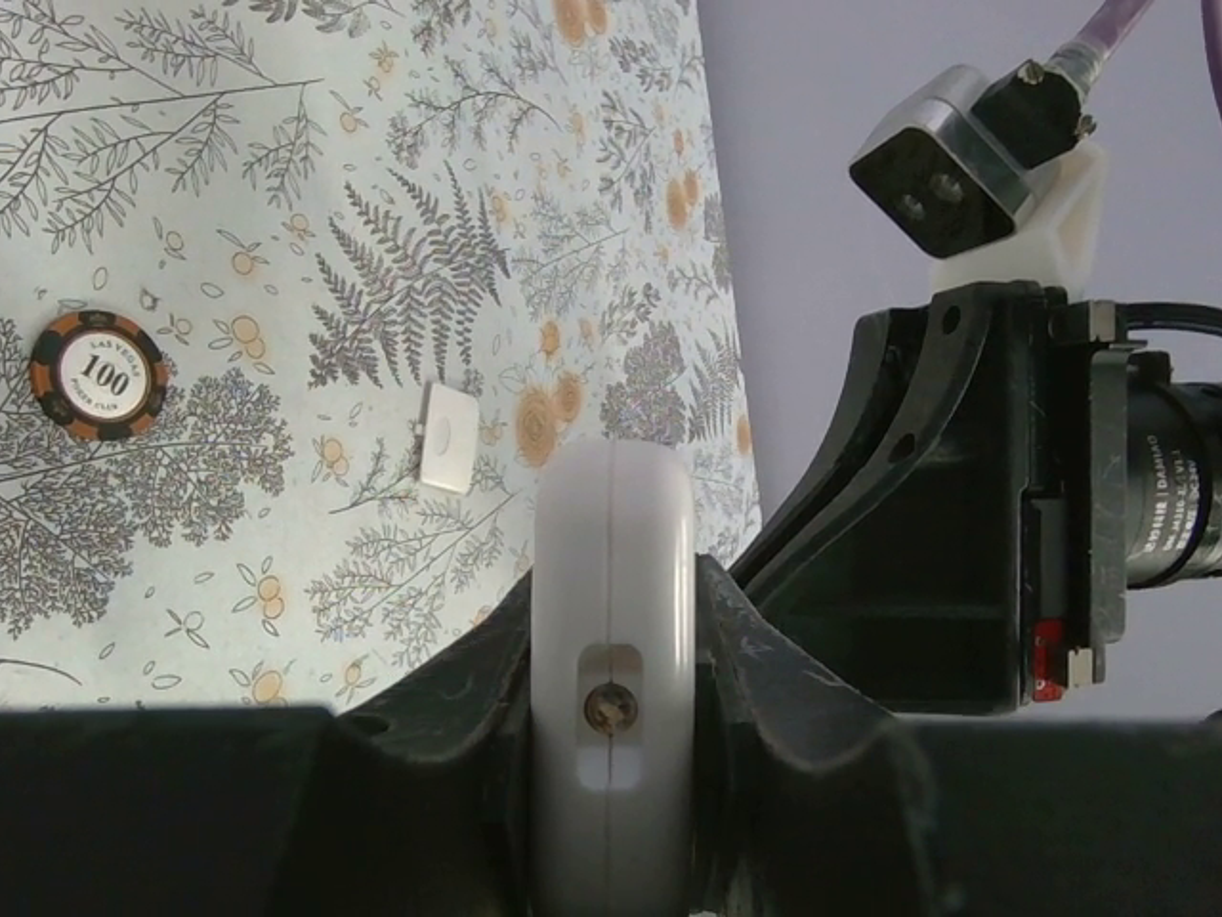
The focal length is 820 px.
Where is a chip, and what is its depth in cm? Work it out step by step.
Location: (98, 371)
Endpoints: (98, 310), (98, 440)
Size in the image = 440 - 310 = 130 px
Real size ~ 4.0 cm
Distance from the camera = focal length * real size / size in the image = 820 * 4.0 / 130 = 25.2 cm
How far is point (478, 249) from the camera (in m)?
0.425
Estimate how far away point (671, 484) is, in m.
0.083
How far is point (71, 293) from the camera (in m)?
0.244
